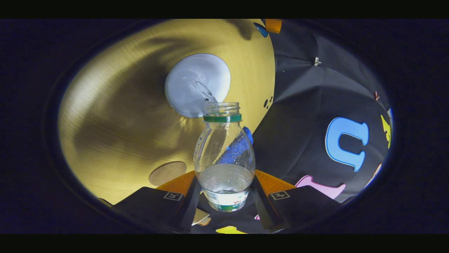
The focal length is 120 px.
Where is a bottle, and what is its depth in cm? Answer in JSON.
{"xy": [223, 155], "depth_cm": 9.5}
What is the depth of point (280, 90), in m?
0.444
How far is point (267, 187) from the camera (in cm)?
9.1
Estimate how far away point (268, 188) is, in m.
0.089
